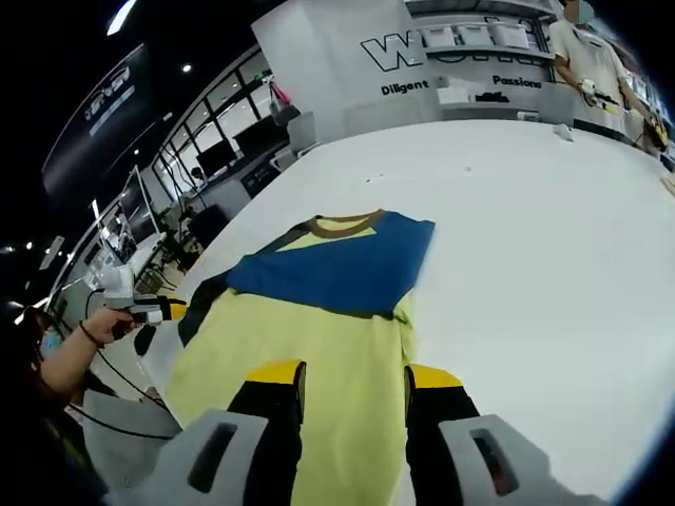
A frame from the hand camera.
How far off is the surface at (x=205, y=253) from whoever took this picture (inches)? About 22.1 inches.
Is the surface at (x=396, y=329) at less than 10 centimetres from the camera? no
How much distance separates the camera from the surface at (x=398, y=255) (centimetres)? Somewhere near 27.1 centimetres.
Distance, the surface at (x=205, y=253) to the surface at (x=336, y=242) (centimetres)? Around 46.6 centimetres.
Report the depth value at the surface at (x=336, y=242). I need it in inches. 13.5 inches or so.
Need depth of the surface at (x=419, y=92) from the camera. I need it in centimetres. Around 181.7 centimetres.
